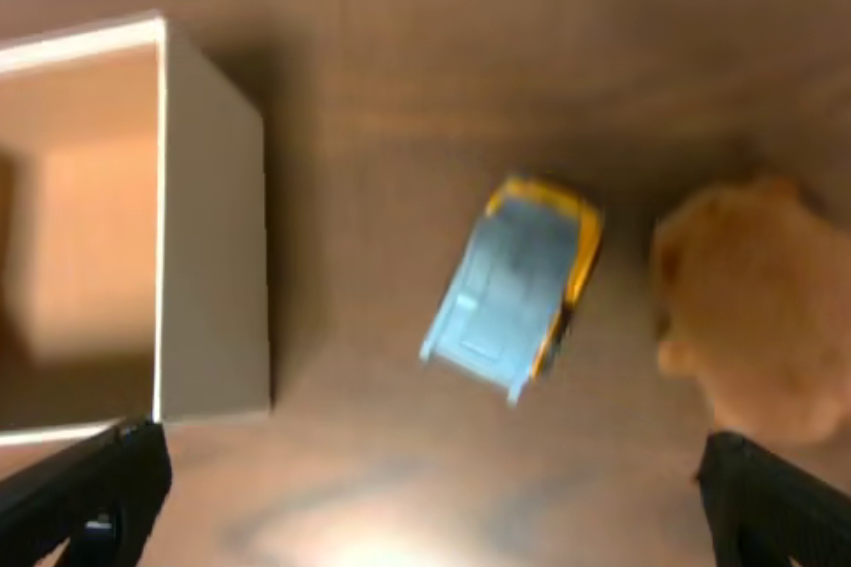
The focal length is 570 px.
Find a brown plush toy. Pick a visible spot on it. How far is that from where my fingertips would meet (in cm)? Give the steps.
Where the fingertips would meet: pixel (427, 470), depth: about 9.5 cm
Brown plush toy: pixel (790, 335), depth: about 21.1 cm
Ahead = object depth - fingertip depth = 21.1 - 9.5 = 11.6 cm
Right of the fingertips: about 13.5 cm
Down from the fingertips: about -0.7 cm
Distance = sqrt(ahead^2 + right^2 + down^2) = sqrt(11.6^2 + 13.5^2 + (-0.7)^2) = 17.8 cm
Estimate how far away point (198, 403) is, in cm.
25.1
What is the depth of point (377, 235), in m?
0.33
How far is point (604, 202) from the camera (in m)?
0.31
